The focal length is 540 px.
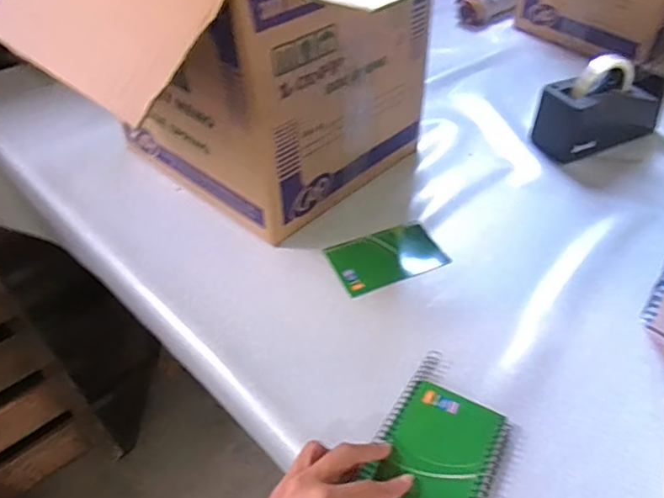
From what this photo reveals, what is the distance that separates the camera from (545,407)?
47.4 centimetres

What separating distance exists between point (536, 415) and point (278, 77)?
0.39 meters

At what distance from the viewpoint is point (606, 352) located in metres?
0.51

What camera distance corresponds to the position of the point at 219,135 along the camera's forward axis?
589mm

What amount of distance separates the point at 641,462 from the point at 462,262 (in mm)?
267

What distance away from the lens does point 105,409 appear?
134.9cm

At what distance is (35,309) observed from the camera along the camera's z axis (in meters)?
1.29

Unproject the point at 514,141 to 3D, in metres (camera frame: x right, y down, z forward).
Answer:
(0.269, -0.158, 0.772)

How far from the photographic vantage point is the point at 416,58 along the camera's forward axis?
0.66 meters

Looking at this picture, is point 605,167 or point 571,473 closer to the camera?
point 571,473

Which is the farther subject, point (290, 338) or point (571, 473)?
point (290, 338)

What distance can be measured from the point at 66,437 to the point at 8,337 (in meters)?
0.27

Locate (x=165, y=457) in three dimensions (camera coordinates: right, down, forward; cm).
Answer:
(-37.1, 46.9, 125.2)

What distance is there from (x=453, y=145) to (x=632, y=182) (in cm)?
24.8

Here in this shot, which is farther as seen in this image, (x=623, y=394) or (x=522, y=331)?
(x=522, y=331)

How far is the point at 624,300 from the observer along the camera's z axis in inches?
21.97

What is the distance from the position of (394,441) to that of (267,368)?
0.14 meters

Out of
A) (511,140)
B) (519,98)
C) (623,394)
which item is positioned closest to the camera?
(623,394)

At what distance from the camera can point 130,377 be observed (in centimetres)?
137.0

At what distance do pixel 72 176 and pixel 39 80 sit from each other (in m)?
0.27

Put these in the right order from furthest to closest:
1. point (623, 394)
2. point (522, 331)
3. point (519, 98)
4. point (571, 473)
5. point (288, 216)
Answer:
point (519, 98) > point (288, 216) > point (522, 331) > point (623, 394) > point (571, 473)

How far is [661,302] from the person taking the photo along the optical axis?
19.95 inches

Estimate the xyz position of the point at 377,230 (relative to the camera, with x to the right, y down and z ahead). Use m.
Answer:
(0.056, -0.022, 0.650)
